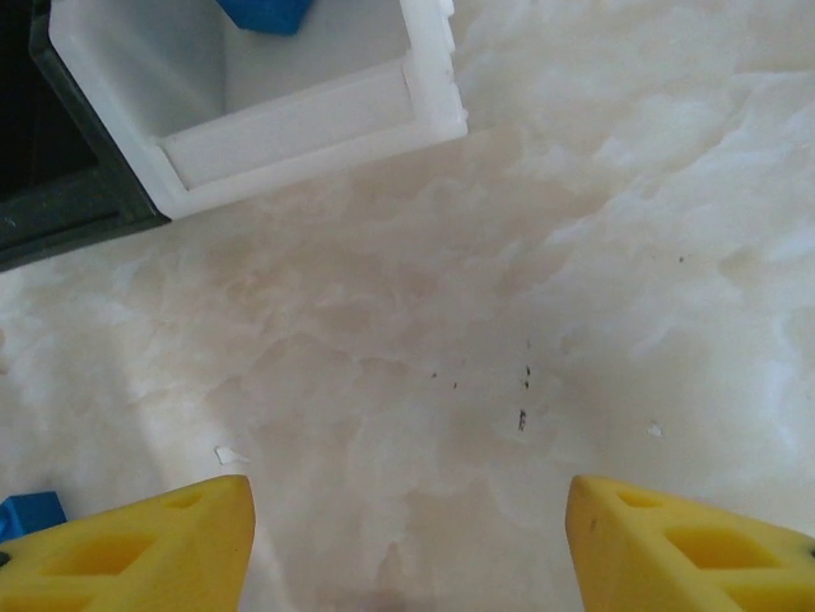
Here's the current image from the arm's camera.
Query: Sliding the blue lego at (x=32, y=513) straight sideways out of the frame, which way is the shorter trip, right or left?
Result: Left
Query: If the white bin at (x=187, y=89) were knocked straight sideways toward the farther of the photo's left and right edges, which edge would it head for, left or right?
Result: Right
